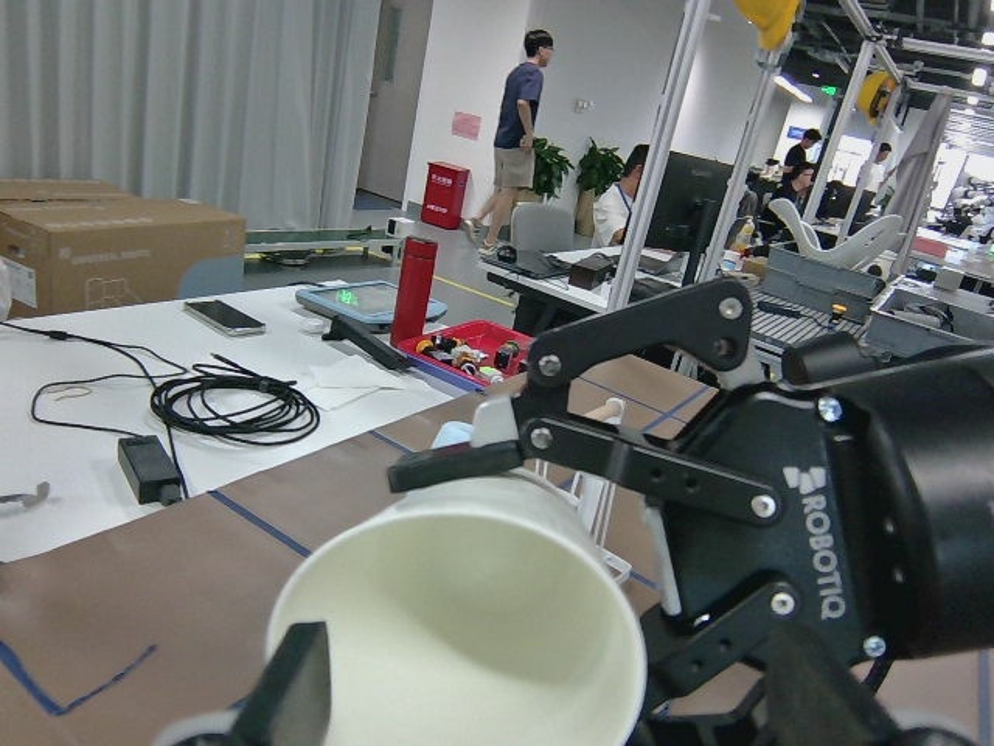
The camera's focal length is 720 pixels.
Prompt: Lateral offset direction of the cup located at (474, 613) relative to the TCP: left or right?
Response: left

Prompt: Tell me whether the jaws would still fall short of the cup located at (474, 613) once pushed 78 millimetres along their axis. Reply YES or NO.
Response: NO

